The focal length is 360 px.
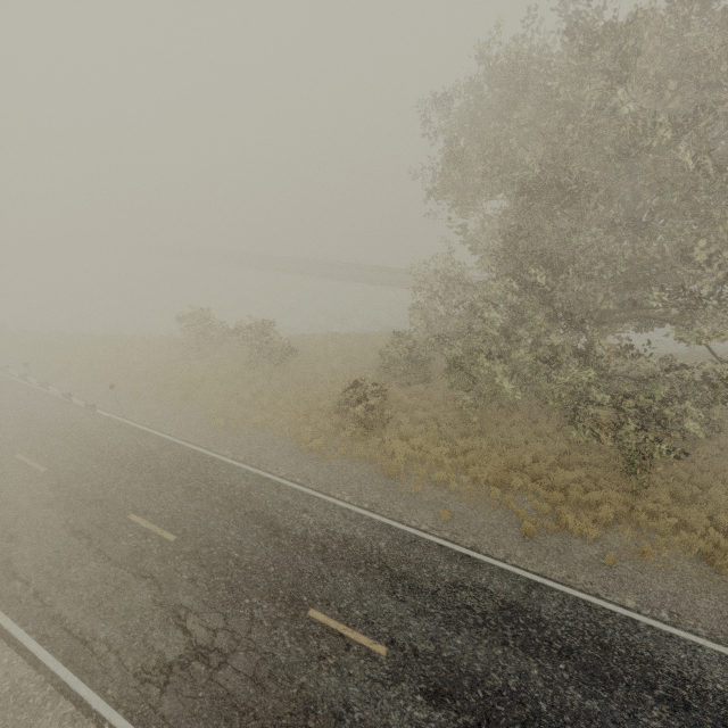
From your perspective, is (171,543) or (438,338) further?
(438,338)

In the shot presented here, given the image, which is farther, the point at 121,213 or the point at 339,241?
the point at 121,213

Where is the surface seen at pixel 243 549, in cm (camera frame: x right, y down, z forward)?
(-377, 585, 1145)

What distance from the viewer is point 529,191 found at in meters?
10.8

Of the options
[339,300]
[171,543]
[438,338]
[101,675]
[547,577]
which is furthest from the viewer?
[339,300]

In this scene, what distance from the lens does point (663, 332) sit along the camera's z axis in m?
27.5

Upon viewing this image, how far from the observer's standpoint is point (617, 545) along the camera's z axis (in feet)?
38.3

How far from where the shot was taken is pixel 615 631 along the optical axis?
30.6 feet

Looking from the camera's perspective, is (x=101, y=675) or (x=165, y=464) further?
(x=165, y=464)

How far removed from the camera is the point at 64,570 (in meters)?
11.0

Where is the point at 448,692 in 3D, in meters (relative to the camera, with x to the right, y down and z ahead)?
(1.92, 7.42, 8.23)

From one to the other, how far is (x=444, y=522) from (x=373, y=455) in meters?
3.98

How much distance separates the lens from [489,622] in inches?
375

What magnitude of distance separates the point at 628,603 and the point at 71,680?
1441cm

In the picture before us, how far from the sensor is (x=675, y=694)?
8.17 metres

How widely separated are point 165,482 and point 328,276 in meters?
32.5

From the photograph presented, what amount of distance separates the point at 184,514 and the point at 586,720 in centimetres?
1226

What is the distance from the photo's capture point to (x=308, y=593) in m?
10.2

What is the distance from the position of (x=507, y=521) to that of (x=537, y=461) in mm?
3925

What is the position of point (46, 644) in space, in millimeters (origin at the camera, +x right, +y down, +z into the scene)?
(-8141, 7180, 9320)

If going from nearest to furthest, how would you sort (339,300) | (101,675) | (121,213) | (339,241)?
(101,675)
(339,300)
(339,241)
(121,213)

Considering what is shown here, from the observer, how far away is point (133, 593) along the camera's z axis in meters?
10.3
